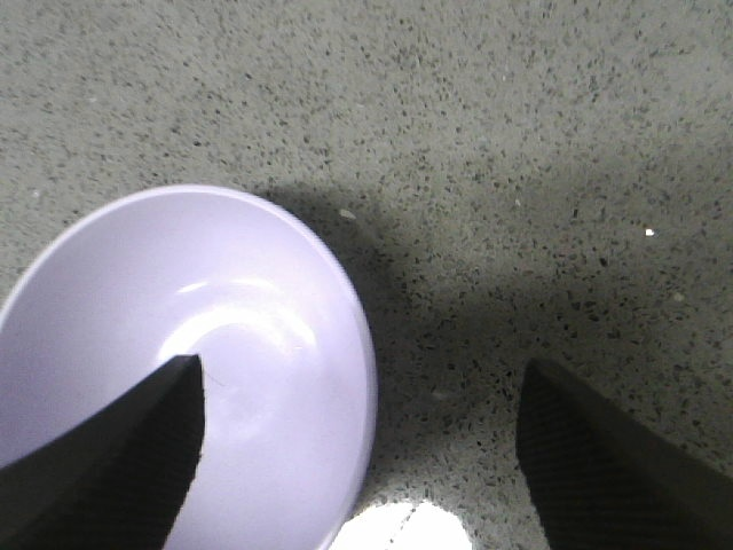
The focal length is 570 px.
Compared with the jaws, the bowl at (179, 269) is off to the left.
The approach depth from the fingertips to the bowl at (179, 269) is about 4.0 inches.
